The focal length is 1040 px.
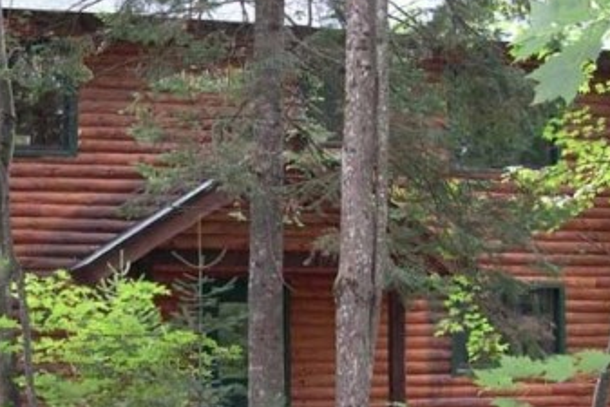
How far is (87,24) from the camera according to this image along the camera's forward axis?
38.7 ft

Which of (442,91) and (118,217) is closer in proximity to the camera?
(442,91)

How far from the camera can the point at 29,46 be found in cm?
920

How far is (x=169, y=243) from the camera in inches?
480

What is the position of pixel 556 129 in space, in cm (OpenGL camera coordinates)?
(312, 92, -1304)

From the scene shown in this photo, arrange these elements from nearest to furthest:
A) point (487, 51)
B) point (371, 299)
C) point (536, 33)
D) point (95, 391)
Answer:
point (536, 33)
point (371, 299)
point (95, 391)
point (487, 51)

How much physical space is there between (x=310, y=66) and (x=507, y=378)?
287 inches

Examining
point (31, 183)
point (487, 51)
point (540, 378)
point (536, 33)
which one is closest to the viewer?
point (536, 33)

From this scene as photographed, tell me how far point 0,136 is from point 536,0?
7325 mm

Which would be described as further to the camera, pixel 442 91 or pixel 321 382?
pixel 321 382

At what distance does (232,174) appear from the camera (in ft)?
25.9

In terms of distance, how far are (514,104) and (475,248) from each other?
1327mm

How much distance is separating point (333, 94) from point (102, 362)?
3206 mm

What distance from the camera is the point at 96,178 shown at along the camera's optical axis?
40.4 ft

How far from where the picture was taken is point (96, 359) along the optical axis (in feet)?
23.4

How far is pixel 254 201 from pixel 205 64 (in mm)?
1375

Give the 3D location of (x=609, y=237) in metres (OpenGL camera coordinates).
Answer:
(4.23, -0.48, -14.68)

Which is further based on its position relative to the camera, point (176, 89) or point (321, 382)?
point (321, 382)

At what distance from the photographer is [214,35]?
886 centimetres

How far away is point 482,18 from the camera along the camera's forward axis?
8.92m

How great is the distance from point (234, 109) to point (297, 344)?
5.58 meters

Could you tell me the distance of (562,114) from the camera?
41.2 ft

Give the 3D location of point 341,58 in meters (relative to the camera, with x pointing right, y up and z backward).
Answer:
(0.30, 1.20, -8.62)
